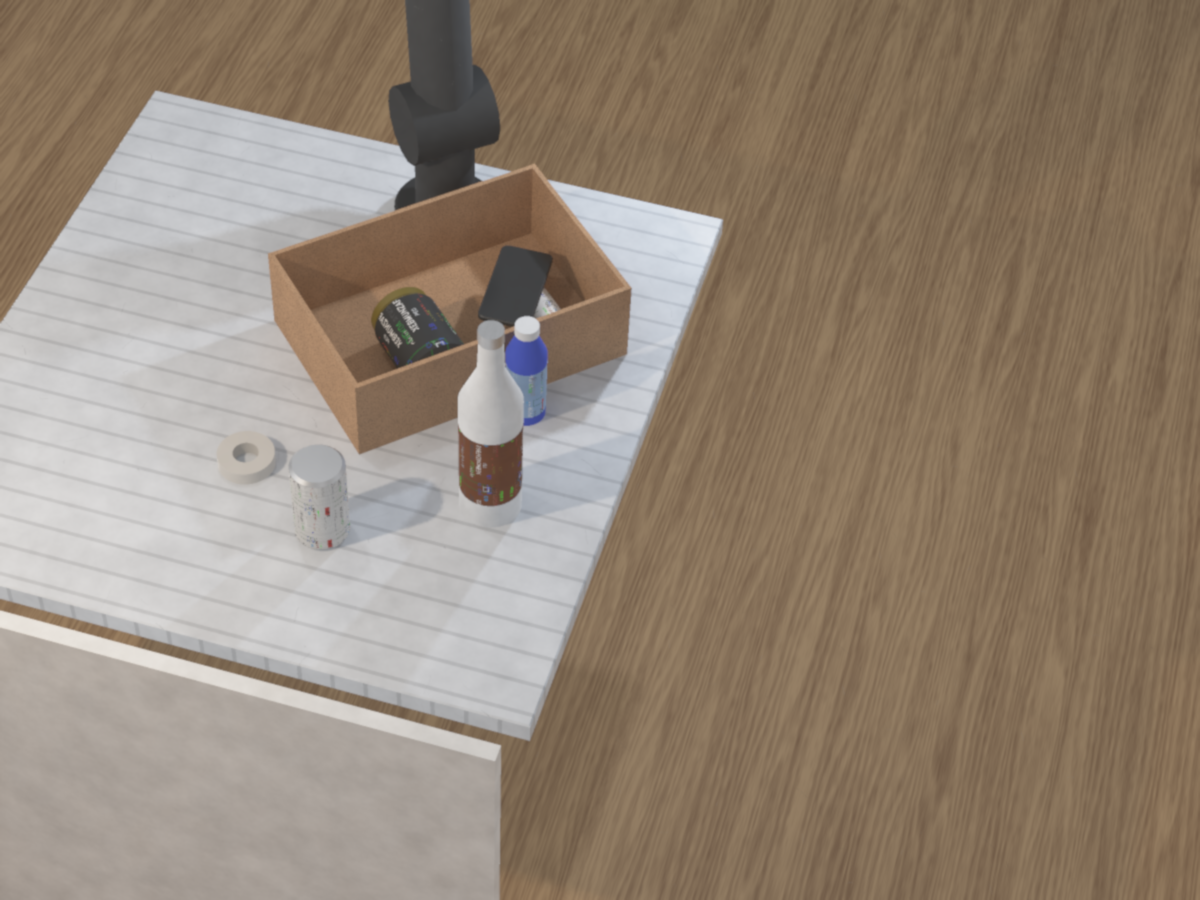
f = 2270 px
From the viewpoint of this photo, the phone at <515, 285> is 2.91 metres away.
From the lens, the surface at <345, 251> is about 2.91 metres away.
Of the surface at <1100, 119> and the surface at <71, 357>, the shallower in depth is the surface at <71, 357>.
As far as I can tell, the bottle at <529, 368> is 2.76 metres from the camera.
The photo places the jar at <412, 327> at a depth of 2.82 metres.
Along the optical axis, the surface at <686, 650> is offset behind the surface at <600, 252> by 0.72 metres.
